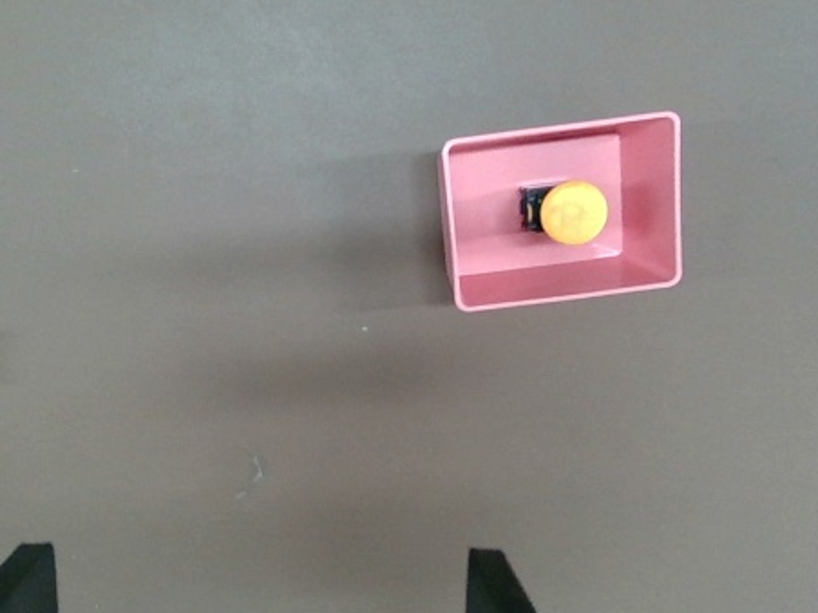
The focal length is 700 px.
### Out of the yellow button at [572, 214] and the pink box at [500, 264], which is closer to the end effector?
the yellow button

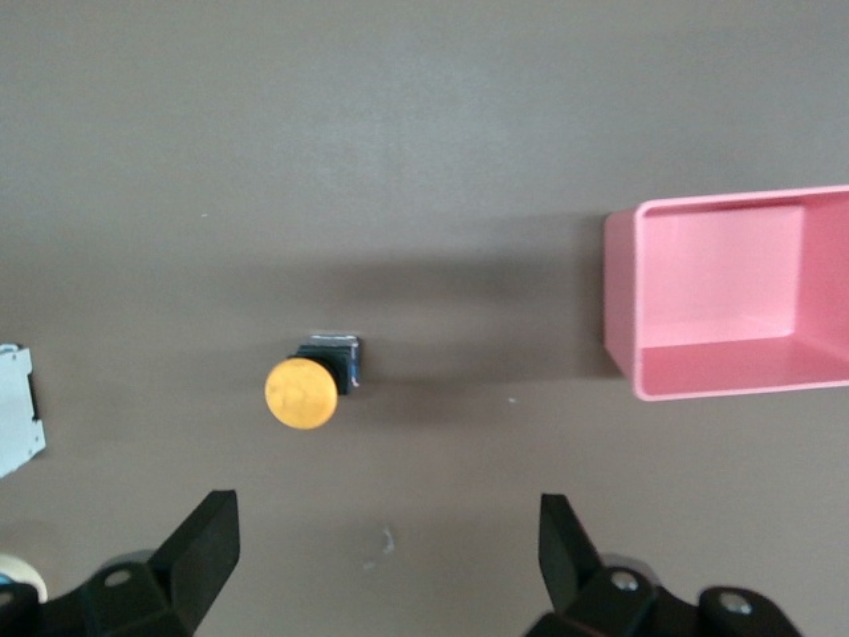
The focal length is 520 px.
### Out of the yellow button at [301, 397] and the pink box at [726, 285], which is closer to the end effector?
the yellow button

